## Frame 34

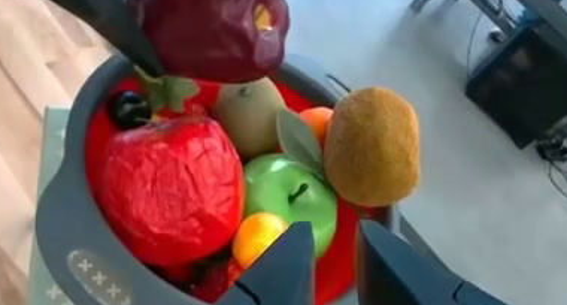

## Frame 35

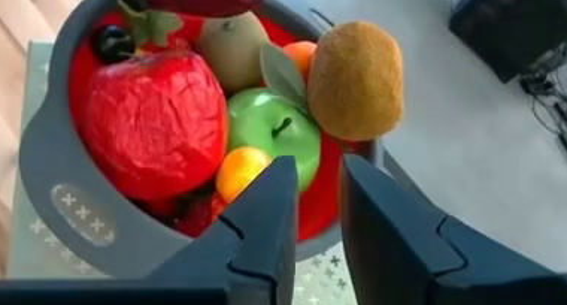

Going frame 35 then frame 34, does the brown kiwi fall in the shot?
yes
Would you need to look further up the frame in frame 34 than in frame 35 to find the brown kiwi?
no
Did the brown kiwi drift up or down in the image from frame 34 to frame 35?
up
